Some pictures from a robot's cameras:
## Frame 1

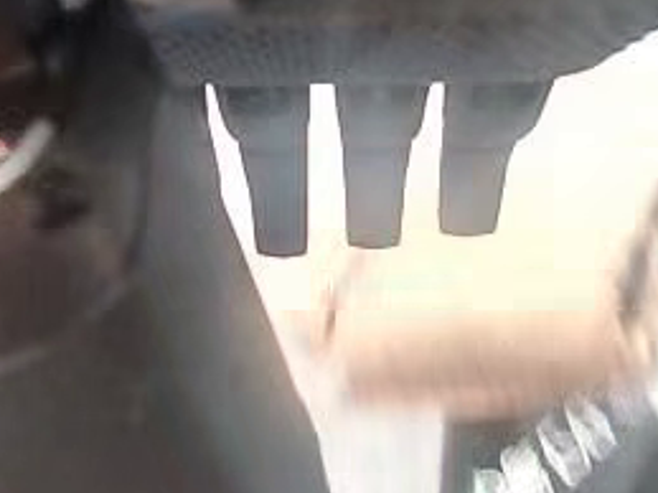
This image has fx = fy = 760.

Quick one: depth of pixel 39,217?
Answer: 5.9 cm
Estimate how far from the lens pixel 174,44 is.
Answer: 7.0 cm
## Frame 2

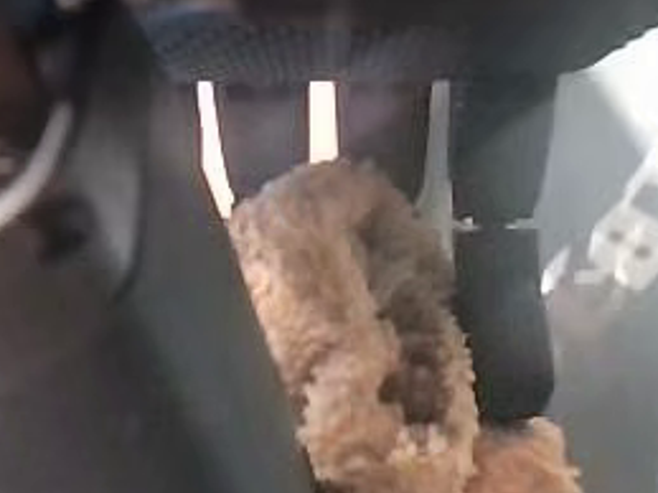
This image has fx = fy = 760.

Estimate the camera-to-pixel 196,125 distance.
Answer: 7.3 cm
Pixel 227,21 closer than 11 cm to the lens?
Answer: yes
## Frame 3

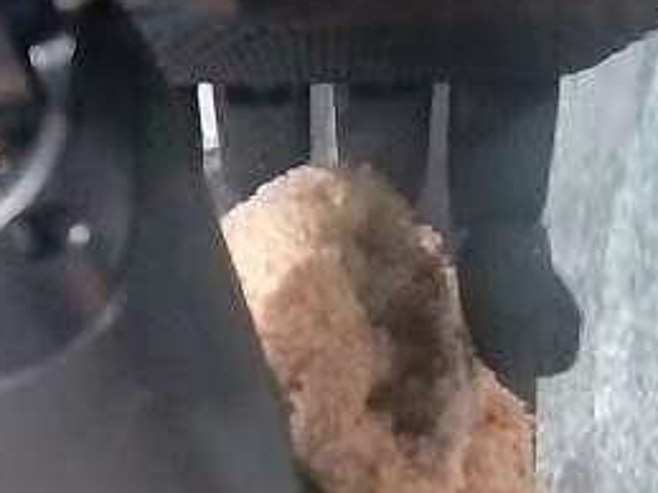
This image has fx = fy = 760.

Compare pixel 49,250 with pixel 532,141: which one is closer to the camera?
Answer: pixel 49,250
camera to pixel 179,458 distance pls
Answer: 6.7 cm
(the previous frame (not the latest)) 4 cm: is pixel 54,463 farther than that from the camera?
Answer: yes
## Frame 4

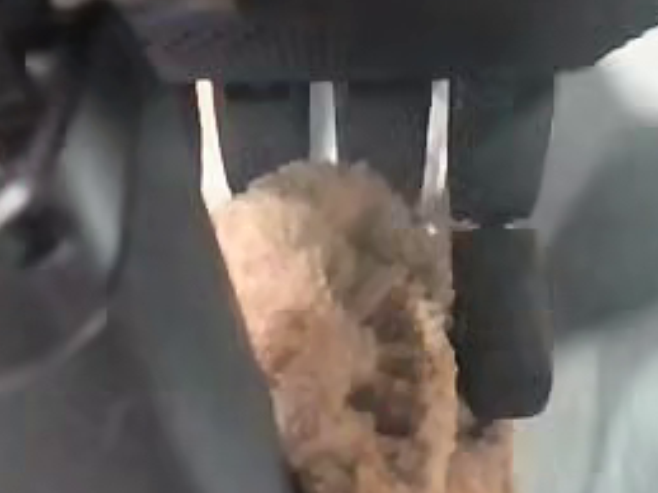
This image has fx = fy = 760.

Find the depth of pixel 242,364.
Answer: 7.5 cm
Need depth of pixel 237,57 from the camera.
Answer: 8.5 cm
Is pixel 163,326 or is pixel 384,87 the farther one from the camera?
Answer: pixel 384,87
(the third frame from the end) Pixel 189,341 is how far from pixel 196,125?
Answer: 2.1 cm
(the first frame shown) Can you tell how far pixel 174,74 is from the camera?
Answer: 7.7 cm
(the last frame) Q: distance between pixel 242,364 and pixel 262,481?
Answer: 1.4 cm
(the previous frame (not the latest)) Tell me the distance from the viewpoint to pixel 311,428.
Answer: 9.3 cm
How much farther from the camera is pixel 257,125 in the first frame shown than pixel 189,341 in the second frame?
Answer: 4.7 cm
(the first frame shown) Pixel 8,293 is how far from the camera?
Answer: 6.0 cm
